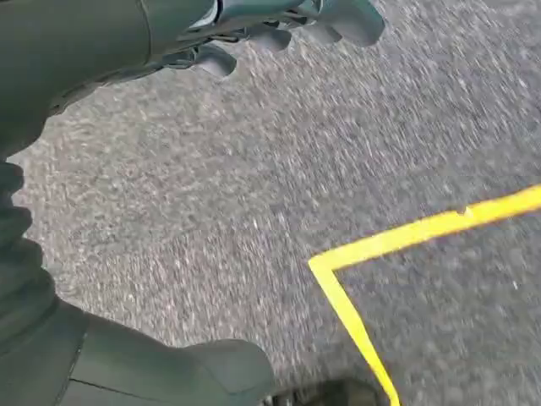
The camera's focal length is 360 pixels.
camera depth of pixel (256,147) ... 58.9 cm
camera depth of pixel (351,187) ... 54.2 cm
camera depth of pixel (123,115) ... 65.3 cm
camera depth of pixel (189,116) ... 62.7 cm
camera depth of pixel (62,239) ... 61.2 cm
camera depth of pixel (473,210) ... 50.0 cm
